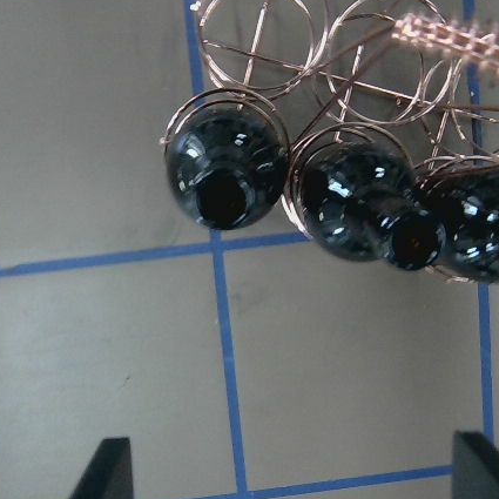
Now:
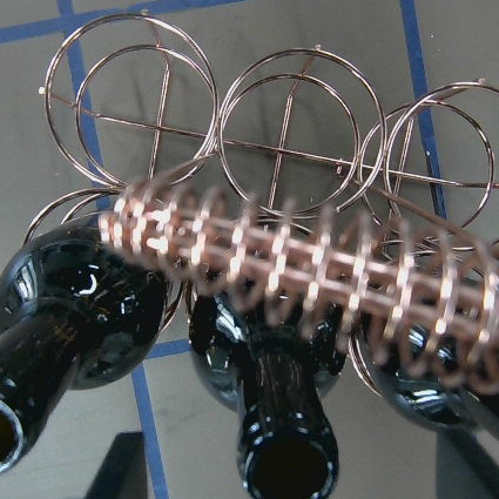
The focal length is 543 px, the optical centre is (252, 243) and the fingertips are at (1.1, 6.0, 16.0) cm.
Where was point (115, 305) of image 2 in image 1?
[260, 165]
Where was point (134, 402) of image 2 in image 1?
[213, 286]
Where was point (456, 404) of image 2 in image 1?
out of view
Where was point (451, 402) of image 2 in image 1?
[497, 251]
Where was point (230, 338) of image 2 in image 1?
[340, 195]
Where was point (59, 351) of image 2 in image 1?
[241, 179]
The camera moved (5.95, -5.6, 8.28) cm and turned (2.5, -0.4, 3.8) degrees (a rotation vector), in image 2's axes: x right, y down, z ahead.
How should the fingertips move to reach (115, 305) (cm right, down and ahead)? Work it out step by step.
Match in image 1: (260, 165)
Lens distortion: small
Corrected for the turn = (260, 165) rotated by (-2.5, 0.4, -3.8) degrees = (259, 189)
Shift in x = 259 − 115 = 144 px
Pixels from centre = 259 − 252 = 7 px
Depth = (focal length × move right − pixels from centre × move ahead) ÷ shift = (543 × 5.95 − 7 × 8.28) ÷ 144 = (3230.85 − 57.96) ÷ 144 = 3172.89 ÷ 144 = 22.0 cm
Right of the camera = (x − centre x) × depth ÷ focal length = (115 − 252) × 22.0 ÷ 543 = -5.6 cm
Down from the camera = (y − centre y) × depth ÷ focal length = (305 − 243) × 22.0 ÷ 543 = 2.5 cm
Offset = (right, down, depth) − fingertips = (-5.6, 2.5, 22.0) − (1.1, 6.0, 16.0) = (-6.7, -3.5, 6.0) cm
Between the fingers? no
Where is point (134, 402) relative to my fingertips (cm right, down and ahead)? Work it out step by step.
Match in image 1: (213, 286)
Lens distortion: small
Corrected for the turn = (213, 286) rotated by (-2.5, 0.4, -3.8) degrees = (220, 312)
Shift in y = 312 − 402 = -90 px
Pixels from centre = 312 − 243 = 69 px
Depth = (focal length × move down − pixels from centre × move ahead) ÷ shift = (543 × (-5.6) − 69 × 8.28) ÷ (-90) = (-3040.8 − 571.32) ÷ (-90) = -3612.12 ÷ (-90) = 40.1 cm
Right of the camera = (x − centre x) × depth ÷ focal length = (134 − 252) × 40.1 ÷ 543 = -8.7 cm
Down from the camera = (y − centre y) × depth ÷ focal length = (402 − 243) × 40.1 ÷ 543 = 11.7 cm
Offset = (right, down, depth) − fingertips = (-8.7, 11.7, 40.1) − (1.1, 6.0, 16.0) = (-9.8, 5.7, 24.1) cm
Between the fingers? no
